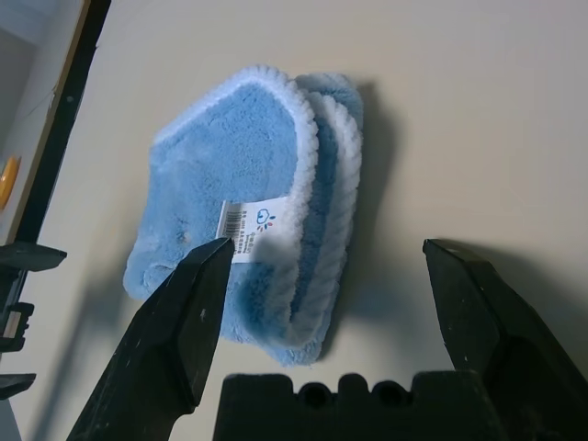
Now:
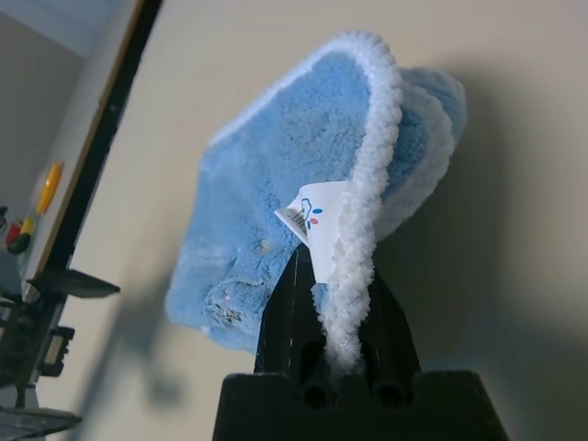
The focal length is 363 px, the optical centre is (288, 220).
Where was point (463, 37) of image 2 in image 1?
[371, 23]
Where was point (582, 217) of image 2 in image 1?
[448, 167]
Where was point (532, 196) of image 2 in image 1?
[416, 153]
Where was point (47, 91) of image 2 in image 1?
out of view
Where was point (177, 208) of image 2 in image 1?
[136, 191]
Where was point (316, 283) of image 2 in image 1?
[236, 228]
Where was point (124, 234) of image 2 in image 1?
[86, 222]
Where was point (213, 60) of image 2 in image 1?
[165, 47]
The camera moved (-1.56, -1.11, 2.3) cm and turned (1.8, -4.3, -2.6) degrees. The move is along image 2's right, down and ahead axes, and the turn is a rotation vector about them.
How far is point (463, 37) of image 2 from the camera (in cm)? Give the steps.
Same point in image 1: (371, 23)
Lens distortion: small
Without the rotation = (371, 23) rotated by (-1.8, 4.3, 2.6) degrees = (407, 38)
Shift in x = 407 - 463 = -56 px
Pixels from centre = 407 - 288 = 119 px
Depth = (focal length * move right - pixels from centre * move ahead) / shift = (363 * (-1.56) - 119 * 2.3) / (-56) = (-566.28 - 273.7) / (-56) = -839.98 / (-56) = 15.0 cm
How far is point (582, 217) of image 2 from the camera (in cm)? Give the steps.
Same point in image 1: (448, 167)
Lens distortion: small
Without the rotation = (448, 167) rotated by (-1.8, 4.3, 2.6) degrees = (483, 185)
Shift in x = 483 - 582 = -99 px
Pixels from centre = 483 - 288 = 195 px
Depth = (focal length * move right - pixels from centre * move ahead) / shift = (363 * (-1.56) - 195 * 2.3) / (-99) = (-566.28 - 448.5) / (-99) = -1014.78 / (-99) = 10.3 cm
